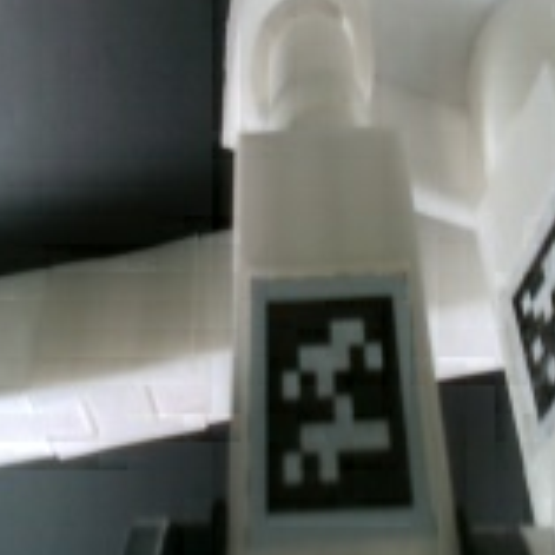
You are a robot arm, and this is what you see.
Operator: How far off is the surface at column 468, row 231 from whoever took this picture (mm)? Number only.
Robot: 170
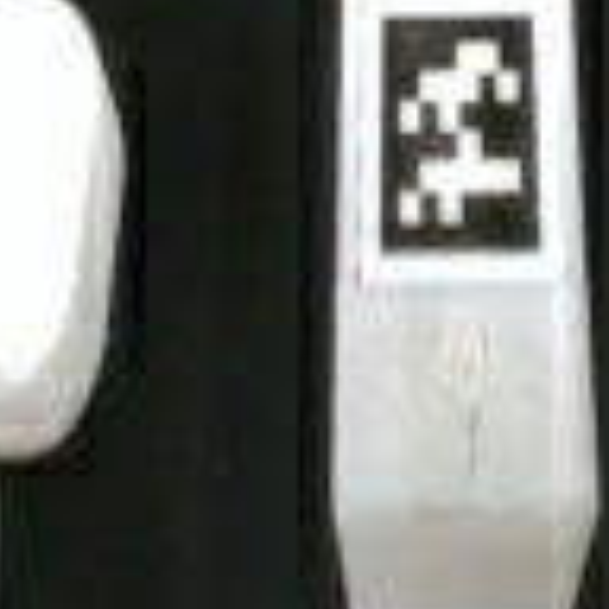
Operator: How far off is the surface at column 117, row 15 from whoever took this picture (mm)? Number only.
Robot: 170
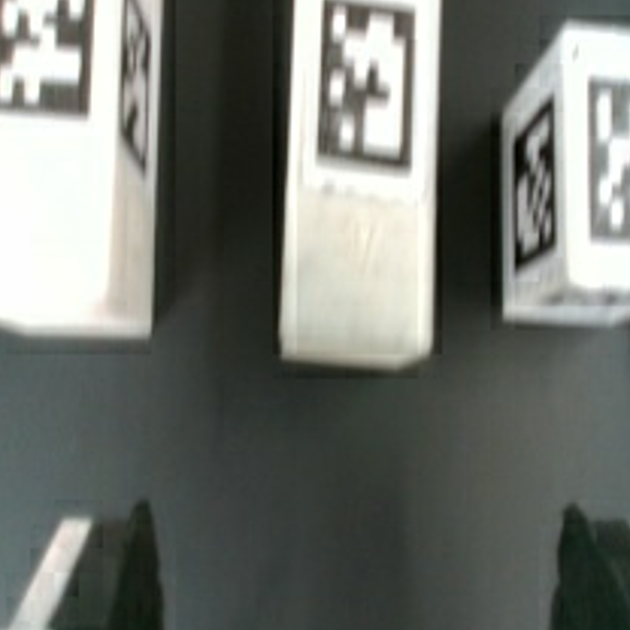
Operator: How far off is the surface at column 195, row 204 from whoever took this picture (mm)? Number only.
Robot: 123
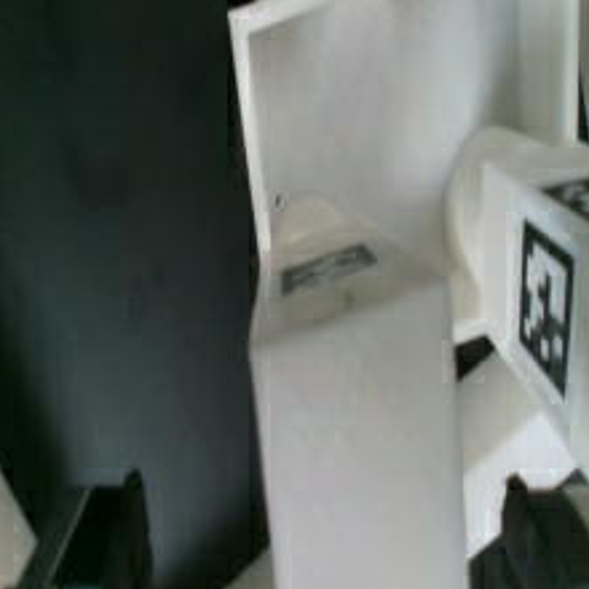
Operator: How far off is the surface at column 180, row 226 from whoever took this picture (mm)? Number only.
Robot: 154
